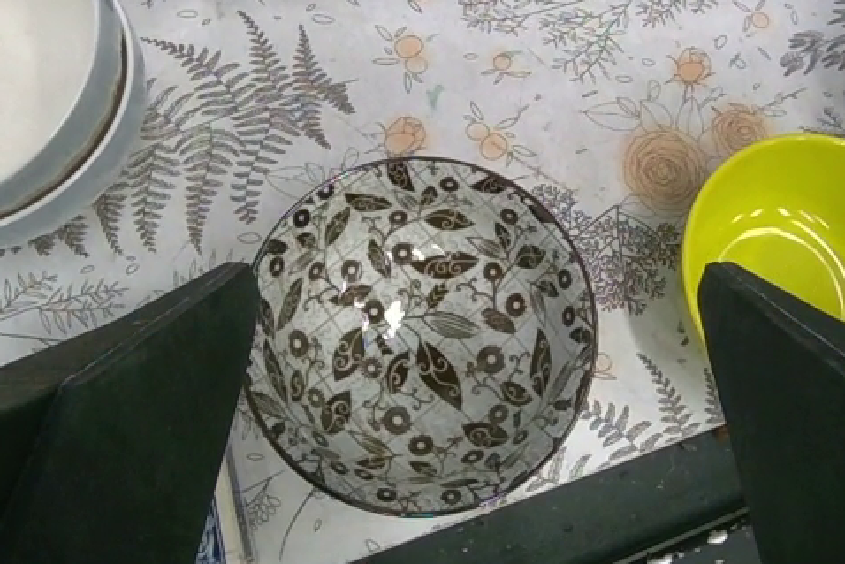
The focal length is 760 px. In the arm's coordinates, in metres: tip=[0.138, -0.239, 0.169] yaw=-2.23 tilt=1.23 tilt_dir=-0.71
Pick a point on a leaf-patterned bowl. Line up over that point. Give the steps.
Leaf-patterned bowl: at (425, 342)
Going straight down, the gripper lands at: (431, 359)
Error right in the picture ≈ -0.003 m
Error up in the picture ≈ 0.007 m
Picture right, in the arm's axes = (cos(yaw), sin(yaw)) = (cos(-2.23), sin(-2.23)) = (-0.612, -0.790)
Picture up, in the arm's axes = (-sin(yaw), cos(yaw)) = (0.790, -0.612)
Move = error right × picture right + error up × picture up = -0.003 × (-0.612, -0.790) + 0.007 × (0.790, -0.612) = (0.007, -0.002) m
Goal = tip + move = (0.138, -0.239) + (0.007, -0.002) = (0.145, -0.241) m
Distance to move = √(0.007² + (-0.002)²) = 0.007 m
Lined up before the move (within 0.02 m)? 0.007 < 0.02, so yes
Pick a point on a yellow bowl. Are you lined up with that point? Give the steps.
Yellow bowl: at (810, 211)
Going straight down, the gripper lands at: (431, 359)
Error right in the picture ≈ 0.157 m
Error up in the picture ≈ 0.061 m
Picture right, in the arm's axes = (cos(yaw), sin(yaw)) = (cos(-2.23), sin(-2.23)) = (-0.612, -0.790)
Picture up, in the arm's axes = (-sin(yaw), cos(yaw)) = (0.790, -0.612)
Move = error right × picture right + error up × picture up = 0.157 × (-0.612, -0.790) + 0.061 × (0.790, -0.612) = (-0.048, -0.161) m
Goal = tip + move = (0.138, -0.239) + (-0.048, -0.161) = (0.090, -0.400) m
Distance to move = √((-0.048)² + (-0.161)²) = 0.168 m
Lined up (within 0.02 m)? 0.168 ≥ 0.02, so no
